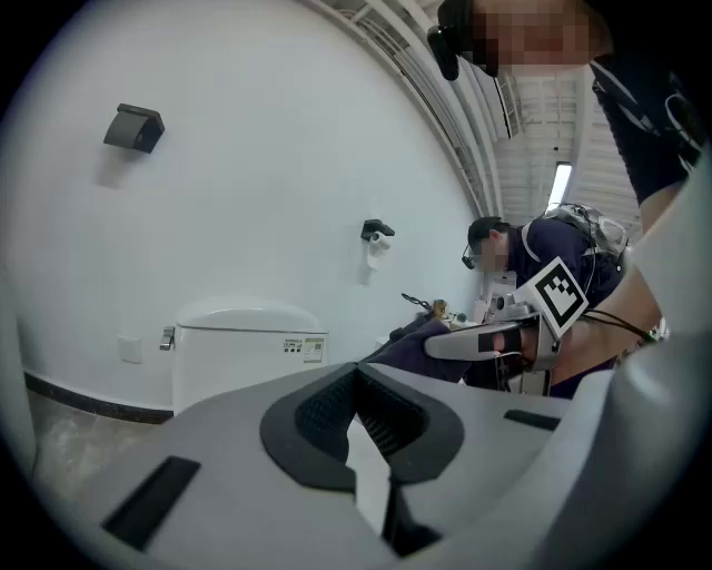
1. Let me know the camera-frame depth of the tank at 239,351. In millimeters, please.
301 millimetres
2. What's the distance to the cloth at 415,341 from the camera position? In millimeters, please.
180 millimetres
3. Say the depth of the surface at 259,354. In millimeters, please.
333 millimetres
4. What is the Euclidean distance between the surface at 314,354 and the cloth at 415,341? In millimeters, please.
328 millimetres
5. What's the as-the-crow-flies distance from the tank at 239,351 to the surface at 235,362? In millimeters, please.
26 millimetres
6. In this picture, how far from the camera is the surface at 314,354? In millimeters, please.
423 millimetres
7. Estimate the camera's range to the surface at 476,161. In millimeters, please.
1525 millimetres
